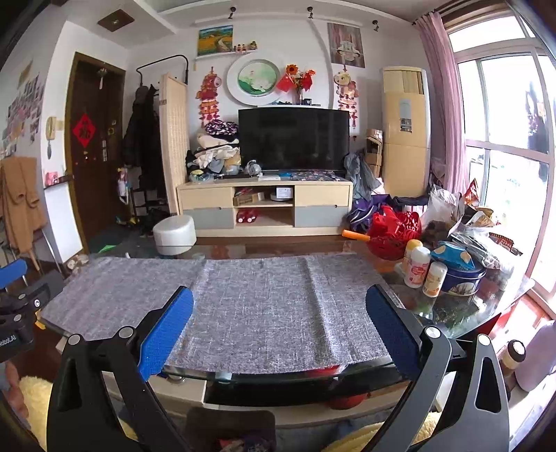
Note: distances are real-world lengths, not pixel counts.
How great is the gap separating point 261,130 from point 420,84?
1599mm

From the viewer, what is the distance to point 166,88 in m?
1.27

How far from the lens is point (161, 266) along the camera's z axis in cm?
60.3

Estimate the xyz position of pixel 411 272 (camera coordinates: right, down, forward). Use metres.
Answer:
(0.348, 0.114, 0.469)

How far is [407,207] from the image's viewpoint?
5.137 feet

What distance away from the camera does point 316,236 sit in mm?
1785

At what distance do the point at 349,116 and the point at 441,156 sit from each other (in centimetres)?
103.1

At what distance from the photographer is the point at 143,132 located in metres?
1.75

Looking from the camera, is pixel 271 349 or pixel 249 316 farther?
pixel 249 316

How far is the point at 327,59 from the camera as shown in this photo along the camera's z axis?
5.579 feet

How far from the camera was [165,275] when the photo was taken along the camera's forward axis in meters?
0.55

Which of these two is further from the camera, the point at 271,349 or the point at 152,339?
the point at 271,349

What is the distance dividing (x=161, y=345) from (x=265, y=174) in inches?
74.53

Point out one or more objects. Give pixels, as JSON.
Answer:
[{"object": "blue tin", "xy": [462, 278]}]

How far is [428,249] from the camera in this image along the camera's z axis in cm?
46.5

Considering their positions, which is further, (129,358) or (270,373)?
(270,373)

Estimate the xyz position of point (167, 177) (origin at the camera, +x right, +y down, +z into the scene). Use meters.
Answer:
(-0.905, -0.422, 1.561)

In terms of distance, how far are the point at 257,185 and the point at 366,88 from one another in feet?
5.30
